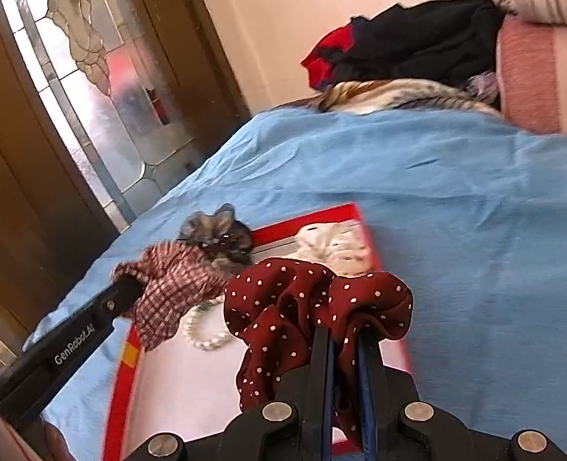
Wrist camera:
Depth comparison of pixel (535, 154) and pixel (472, 334): the farther is pixel (535, 154).
Between pixel (496, 272) and pixel (305, 396), the one more in the foreground is pixel (305, 396).
Pixel (137, 436) has a depth from the camera of 28 centimeters.
The direct distance between pixel (305, 396) and pixel (250, 428) works out to 2 centimeters.
Pixel (535, 154) and pixel (276, 50) are 92 centimeters apart.
From where the picture was taken, pixel (276, 50) is about 109 centimeters away.
The camera is separated from pixel (250, 428) by 7 centimeters.
